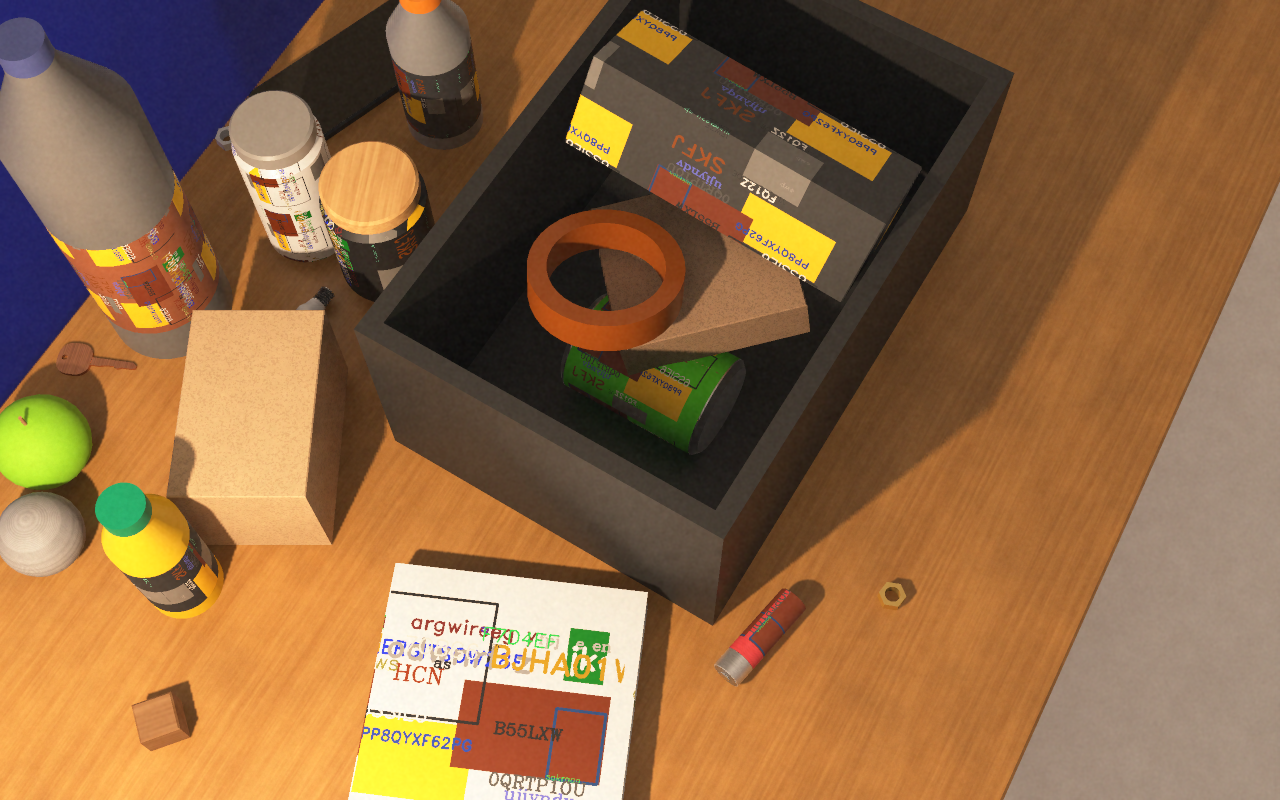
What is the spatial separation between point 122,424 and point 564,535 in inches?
12.93

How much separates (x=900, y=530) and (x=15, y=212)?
830 mm

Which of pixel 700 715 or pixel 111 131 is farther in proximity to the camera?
pixel 700 715

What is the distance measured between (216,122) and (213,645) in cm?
73.8

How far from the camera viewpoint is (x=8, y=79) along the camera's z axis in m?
0.884

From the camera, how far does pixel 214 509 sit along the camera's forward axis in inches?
39.68

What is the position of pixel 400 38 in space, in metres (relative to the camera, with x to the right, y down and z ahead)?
(-0.169, -0.255, 1.102)

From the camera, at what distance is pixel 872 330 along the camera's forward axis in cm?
102.7

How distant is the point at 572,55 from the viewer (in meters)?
1.034

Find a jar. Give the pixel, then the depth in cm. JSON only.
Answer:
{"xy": [283, 171], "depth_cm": 105.4}

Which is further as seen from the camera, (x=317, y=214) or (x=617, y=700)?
(x=317, y=214)

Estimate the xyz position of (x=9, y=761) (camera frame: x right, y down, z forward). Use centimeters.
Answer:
(-40.8, 23.4, 100.9)

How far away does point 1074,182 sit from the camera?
1.190 m

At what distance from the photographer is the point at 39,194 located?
936 mm

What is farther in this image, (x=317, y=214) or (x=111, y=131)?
(x=317, y=214)

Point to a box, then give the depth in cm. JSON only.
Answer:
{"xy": [740, 153], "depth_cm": 96.2}

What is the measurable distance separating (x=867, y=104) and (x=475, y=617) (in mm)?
456

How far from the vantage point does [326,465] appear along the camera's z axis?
1051 millimetres

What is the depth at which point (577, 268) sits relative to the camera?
115.7cm
